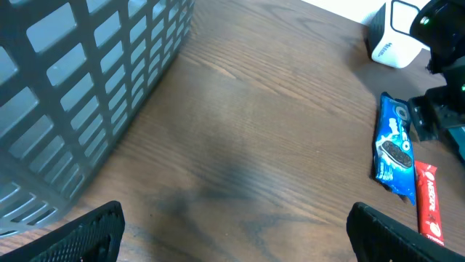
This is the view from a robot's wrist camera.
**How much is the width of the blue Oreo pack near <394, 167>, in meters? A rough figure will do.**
0.06 m.

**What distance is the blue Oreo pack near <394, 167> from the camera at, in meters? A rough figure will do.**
0.33 m.

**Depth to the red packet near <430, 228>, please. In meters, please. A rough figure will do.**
0.31 m.

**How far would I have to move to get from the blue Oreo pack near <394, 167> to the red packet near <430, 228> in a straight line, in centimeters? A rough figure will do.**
8 cm.

